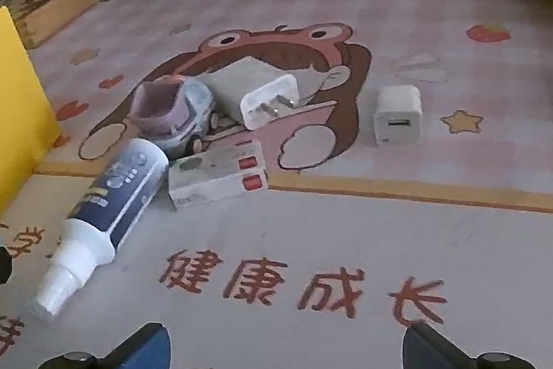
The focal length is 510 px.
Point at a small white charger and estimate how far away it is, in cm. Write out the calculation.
Position in the image: (250, 87)
Opposite edges: (220, 106), (285, 72)
Size in pixels = √((285 − 220)² + (106 − 72)²) = 73 px
True size ≈ 4.9 cm
Depth = focal length × true size / size in pixels = 510 × 4.9 / 73 = 34.2 cm
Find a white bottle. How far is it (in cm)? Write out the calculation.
Position in the image: (106, 214)
Opposite edges: (69, 213), (120, 246)
Size in pixels = √((120 − 69)² + (246 − 213)²) = 61 px
True size ≈ 3.2 cm
Depth = focal length × true size / size in pixels = 510 × 3.2 / 61 = 26.8 cm
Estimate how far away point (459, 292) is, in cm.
21.3
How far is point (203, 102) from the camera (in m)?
0.328
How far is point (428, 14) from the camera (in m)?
0.432
